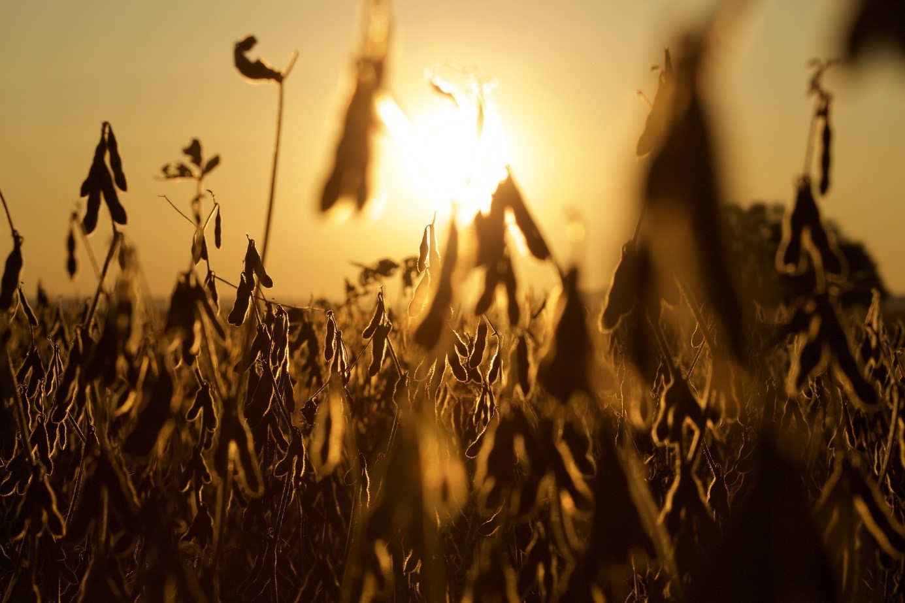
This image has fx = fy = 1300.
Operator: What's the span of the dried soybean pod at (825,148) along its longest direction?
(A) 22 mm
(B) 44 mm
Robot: B
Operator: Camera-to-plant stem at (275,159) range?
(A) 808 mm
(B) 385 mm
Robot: A
